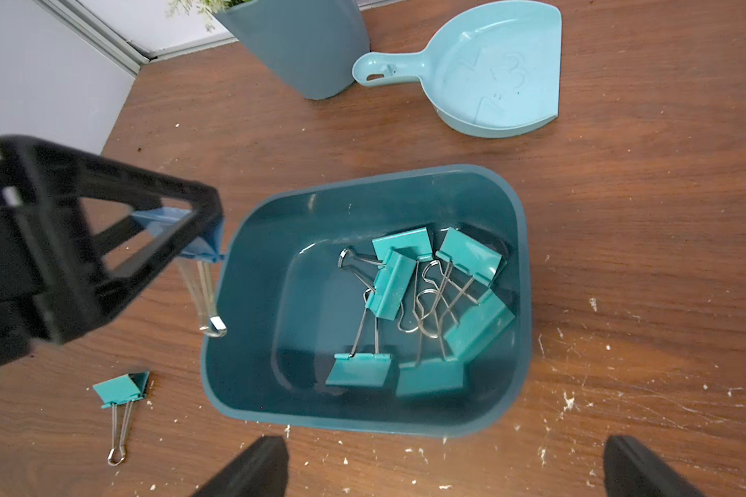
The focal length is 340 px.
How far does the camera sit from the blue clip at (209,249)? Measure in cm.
Approximately 19.5 centimetres.
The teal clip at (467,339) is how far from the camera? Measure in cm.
It's 25.8 centimetres away.
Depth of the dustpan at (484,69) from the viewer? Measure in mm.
Its depth is about 350 millimetres.
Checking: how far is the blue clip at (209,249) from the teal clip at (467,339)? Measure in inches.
approx 7.0 inches
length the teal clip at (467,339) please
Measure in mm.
Probably 52 millimetres.
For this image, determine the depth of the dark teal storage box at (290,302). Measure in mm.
About 332 millimetres from the camera.
